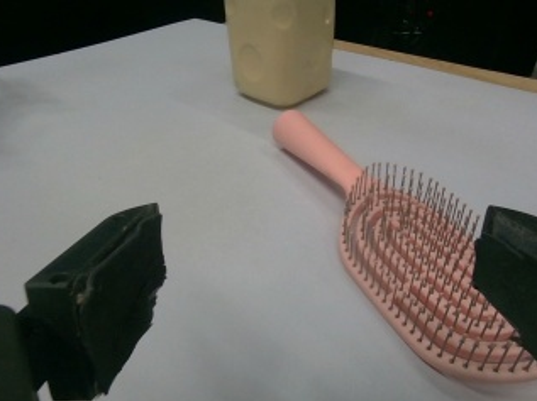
Prompt: Sweeping your gaze up the frame from its lower edge, which would you notice first, the pink handle or the pink hairbrush?
1) the pink handle
2) the pink hairbrush
Response: 2

Prompt: Suppose the pink handle was accidentally set down in the pink hairbrush's spot. To return it, should it go left or right in this view?
1) left
2) right
Response: 1

Prompt: Imagine showing someone this image flipped left-to-right; which object would they see farther left, the pink hairbrush or the pink handle?
1) the pink handle
2) the pink hairbrush
Response: 2

